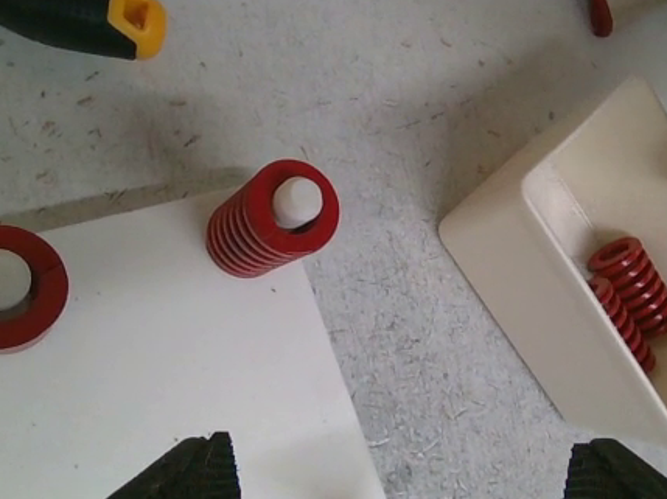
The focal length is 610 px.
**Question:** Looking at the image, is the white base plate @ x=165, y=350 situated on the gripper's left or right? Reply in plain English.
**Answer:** Relative to the gripper, the white base plate @ x=165, y=350 is on the left.

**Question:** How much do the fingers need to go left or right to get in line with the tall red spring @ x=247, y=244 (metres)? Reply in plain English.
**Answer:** The side-to-side move that centers the gripper on the tall red spring @ x=247, y=244 is 0.051 metres left.

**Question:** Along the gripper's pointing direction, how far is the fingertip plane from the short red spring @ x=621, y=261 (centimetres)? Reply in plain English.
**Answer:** The remaining forward travel before the fingers are even with the short red spring @ x=621, y=261 is 21.5 centimetres.

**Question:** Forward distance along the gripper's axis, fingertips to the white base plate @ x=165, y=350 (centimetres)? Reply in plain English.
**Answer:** In the pointing direction, the distance still to close between the jaws and the white base plate @ x=165, y=350 is 10.0 centimetres.

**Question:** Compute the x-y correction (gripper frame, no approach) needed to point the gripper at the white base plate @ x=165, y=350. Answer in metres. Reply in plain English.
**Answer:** The alignment correction needed for the white base plate @ x=165, y=350 in the end effector's frame is 0.083 metres left and 0.045 metres down.

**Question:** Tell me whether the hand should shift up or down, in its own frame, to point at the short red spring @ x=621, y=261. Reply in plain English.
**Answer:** In the gripper's frame, the vertical direction toward the short red spring @ x=621, y=261 is down.

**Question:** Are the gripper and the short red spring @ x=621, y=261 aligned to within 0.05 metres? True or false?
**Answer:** false

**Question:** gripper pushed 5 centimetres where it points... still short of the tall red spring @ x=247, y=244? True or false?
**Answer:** true

